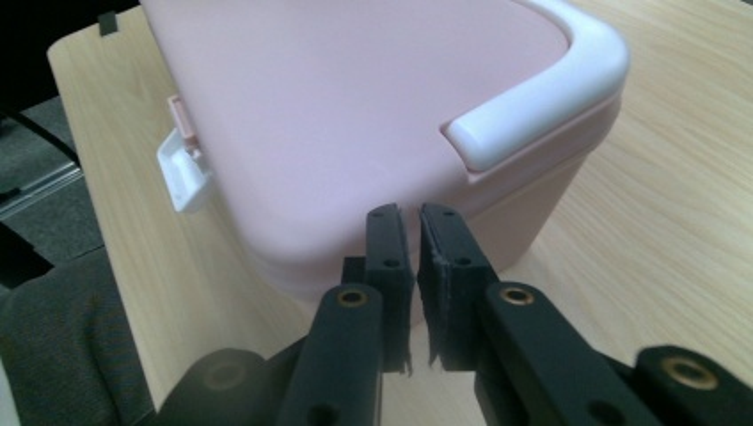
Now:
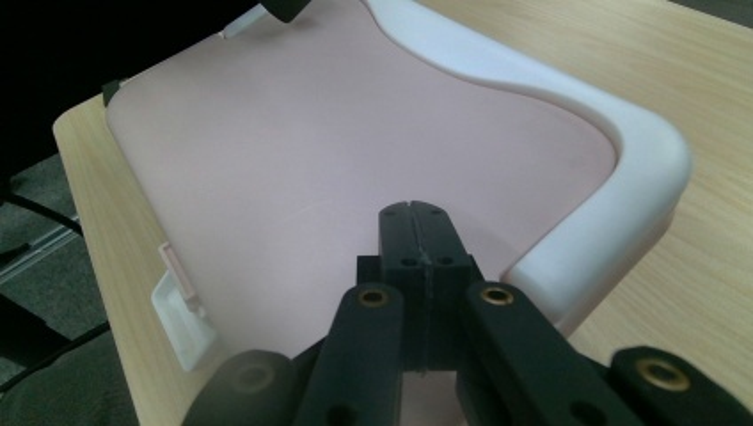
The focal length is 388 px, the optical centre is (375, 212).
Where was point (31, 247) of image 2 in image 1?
[21, 192]
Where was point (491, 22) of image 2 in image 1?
out of view
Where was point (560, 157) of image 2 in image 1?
[504, 44]
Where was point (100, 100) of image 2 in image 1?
[96, 29]
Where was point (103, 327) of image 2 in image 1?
[93, 250]
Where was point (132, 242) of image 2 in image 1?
[123, 159]
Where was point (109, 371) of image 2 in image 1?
[97, 280]
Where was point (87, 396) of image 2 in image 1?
[76, 301]
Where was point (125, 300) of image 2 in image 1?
[114, 209]
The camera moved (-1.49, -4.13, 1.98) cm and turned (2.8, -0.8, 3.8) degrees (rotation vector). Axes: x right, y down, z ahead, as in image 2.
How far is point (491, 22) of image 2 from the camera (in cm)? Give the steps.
In image 1: out of view, so can't triangulate
Estimated depth ≈ 42.2 cm
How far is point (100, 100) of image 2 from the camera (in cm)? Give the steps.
In image 1: (96, 29)
Lens distortion: small
With the camera's turn undone = (96, 29) rotated by (-2.8, 0.8, -3.8) degrees = (99, 71)
Parallax in y = 71 - 100 = -29 px
Pixels from centre = 71 - 212 = -141 px
Depth = (focal length * move down - pixels from centre * move ahead) / parallax = (388 * (-4.13) - (-141) * 1.98) / (-29) = (-1602.44 - (-279.18)) / (-29) = -1323.26 / (-29) = 45.6 cm
